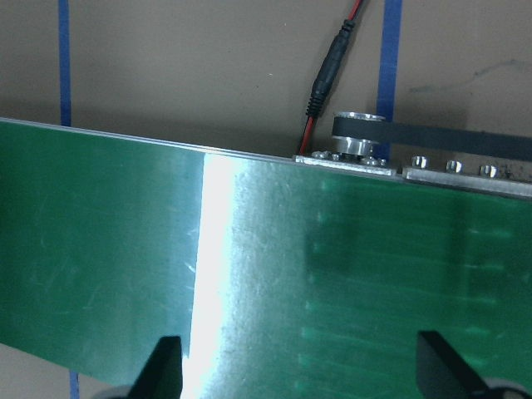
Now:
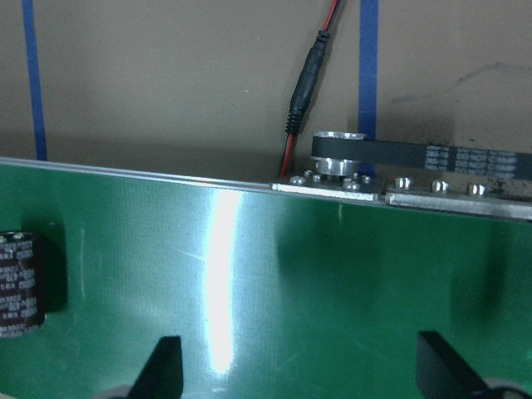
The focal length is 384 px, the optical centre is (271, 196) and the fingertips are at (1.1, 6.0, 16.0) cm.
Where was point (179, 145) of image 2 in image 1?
[201, 121]
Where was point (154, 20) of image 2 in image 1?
[185, 2]
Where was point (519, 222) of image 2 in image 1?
[526, 201]
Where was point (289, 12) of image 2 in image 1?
[317, 1]
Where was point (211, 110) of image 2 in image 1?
[235, 91]
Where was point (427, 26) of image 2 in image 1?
[447, 21]
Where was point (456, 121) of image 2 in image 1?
[470, 113]
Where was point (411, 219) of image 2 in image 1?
[426, 194]
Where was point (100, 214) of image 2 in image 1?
[124, 180]
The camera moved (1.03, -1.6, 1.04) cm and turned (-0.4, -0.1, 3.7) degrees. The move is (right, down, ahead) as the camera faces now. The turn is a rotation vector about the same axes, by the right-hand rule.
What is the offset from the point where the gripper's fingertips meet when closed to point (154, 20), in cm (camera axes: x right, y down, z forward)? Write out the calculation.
Same point in image 1: (185, 2)
Lens distortion: small
Corrected for the turn = (185, 2) rotated by (0.4, 0.1, -3.7) degrees = (173, 5)
Parallax in x = 173 - 154 = 19 px
Pixels from centre = 173 - 271 = -98 px
Depth = (focal length * move right - pixels from centre * move ahead) / parallax = (384 * 1.03 - (-98) * 1.04) / 19 = (395.52 - (-101.92)) / 19 = 497.44 / 19 = 26.2 cm
Right of the camera = (x - centre x) * depth / focal length = (154 - 271) * 26.2 / 384 = -8.0 cm
Down from the camera = (y - centre y) * depth / focal length = (20 - 196) * 26.2 / 384 = -12.0 cm
Offset = (right, down, depth) - fingertips = (-8.0, -12.0, 26.2) - (1.1, 6.0, 16.0) = (-9.1, -18.0, 10.2) cm
Between the fingers? no
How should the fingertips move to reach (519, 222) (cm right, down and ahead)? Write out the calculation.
Same point in image 1: (526, 201)
Lens distortion: small
Corrected for the turn = (526, 201) rotated by (0.4, 0.1, -3.7) degrees = (527, 182)
Parallax in y = 182 - 222 = -40 px
Pixels from centre = 182 - 196 = -14 px
Depth = (focal length * move down - pixels from centre * move ahead) / parallax = (384 * (-1.6) - (-14) * 1.04) / (-40) = (-614.4 - (-14.56)) / (-40) = -599.84 / (-40) = 15.0 cm
Right of the camera = (x - centre x) * depth / focal length = (519 - 271) * 15.0 / 384 = 9.7 cm
Down from the camera = (y - centre y) * depth / focal length = (222 - 196) * 15.0 / 384 = 1.0 cm
Offset = (right, down, depth) - fingertips = (9.7, 1.0, 15.0) - (1.1, 6.0, 16.0) = (8.6, -5.0, -1.0) cm
Between the fingers? no
